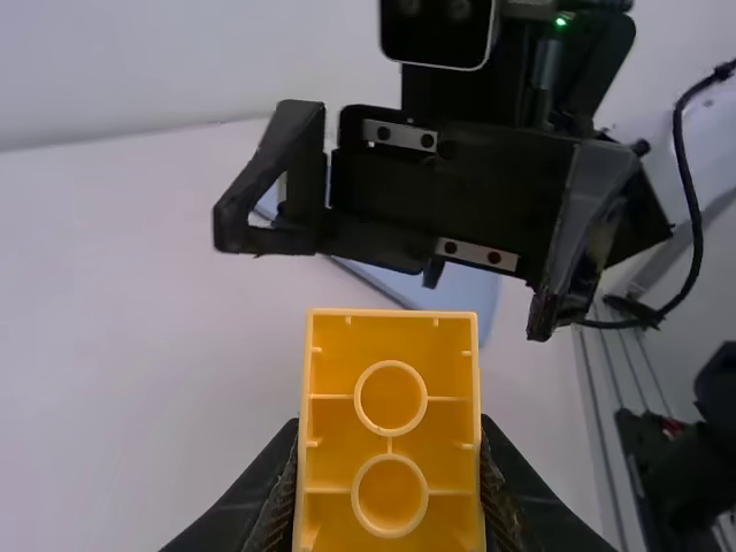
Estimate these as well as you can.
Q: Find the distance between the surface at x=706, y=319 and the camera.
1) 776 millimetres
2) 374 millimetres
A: 1)
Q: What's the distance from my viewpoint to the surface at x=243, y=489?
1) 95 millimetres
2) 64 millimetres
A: 2)
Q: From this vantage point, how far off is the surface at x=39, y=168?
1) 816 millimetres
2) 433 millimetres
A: 2)
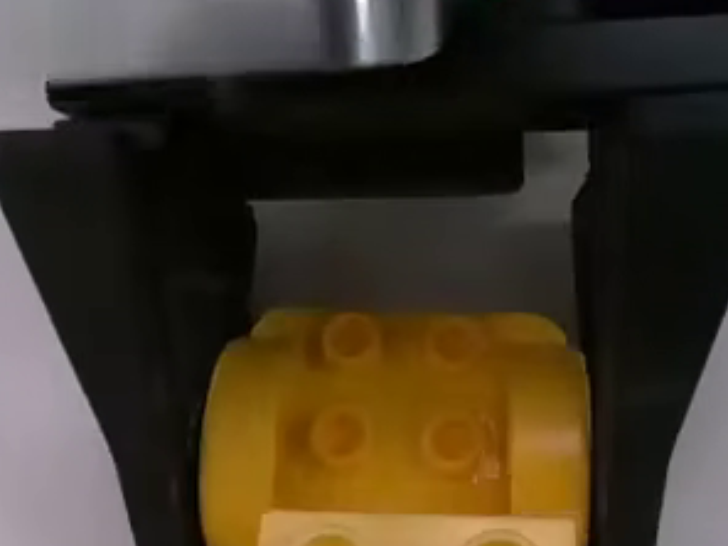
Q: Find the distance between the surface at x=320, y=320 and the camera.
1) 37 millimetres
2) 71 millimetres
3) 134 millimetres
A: 3)
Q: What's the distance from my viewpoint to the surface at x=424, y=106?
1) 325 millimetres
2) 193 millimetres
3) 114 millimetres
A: 3)
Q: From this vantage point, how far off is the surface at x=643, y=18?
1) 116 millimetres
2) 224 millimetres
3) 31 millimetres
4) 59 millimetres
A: 1)
